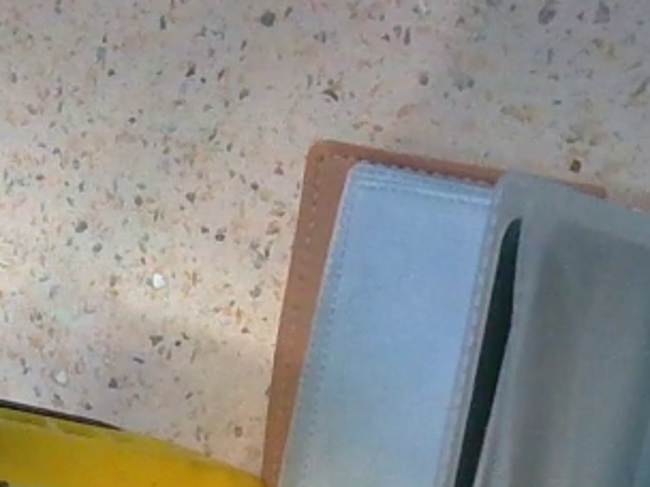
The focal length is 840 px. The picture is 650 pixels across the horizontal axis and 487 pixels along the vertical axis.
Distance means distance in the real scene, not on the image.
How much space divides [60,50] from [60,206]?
3.9 centimetres

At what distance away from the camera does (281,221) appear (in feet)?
0.585

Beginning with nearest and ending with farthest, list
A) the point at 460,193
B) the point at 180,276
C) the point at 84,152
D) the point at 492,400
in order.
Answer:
the point at 492,400
the point at 460,193
the point at 180,276
the point at 84,152

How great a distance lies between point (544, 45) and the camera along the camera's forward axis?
0.148 m

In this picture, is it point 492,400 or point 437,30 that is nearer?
point 492,400

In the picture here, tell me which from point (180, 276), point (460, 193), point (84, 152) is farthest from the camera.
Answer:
point (84, 152)

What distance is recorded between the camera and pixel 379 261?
0.149m

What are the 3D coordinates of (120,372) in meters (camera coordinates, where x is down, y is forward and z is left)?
(0.031, 0.202, 0.048)

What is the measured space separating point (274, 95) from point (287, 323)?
4.8 cm

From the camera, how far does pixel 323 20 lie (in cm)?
17.7

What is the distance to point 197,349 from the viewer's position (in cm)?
18.9

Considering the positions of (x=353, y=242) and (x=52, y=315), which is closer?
(x=353, y=242)

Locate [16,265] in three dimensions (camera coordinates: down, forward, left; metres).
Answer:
(0.007, 0.228, 0.080)

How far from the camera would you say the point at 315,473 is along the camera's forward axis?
15.4 centimetres

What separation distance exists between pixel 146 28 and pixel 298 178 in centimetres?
5.9

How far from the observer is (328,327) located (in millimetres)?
155

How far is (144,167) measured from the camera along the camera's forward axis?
7.99 inches

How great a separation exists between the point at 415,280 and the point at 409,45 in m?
0.048

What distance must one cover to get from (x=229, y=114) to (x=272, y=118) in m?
0.012

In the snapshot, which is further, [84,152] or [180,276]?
[84,152]

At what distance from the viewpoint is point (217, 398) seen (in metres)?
0.184

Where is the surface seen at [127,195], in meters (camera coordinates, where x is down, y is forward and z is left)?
(-0.011, 0.206, 0.046)

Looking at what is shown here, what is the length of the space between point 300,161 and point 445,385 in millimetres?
60
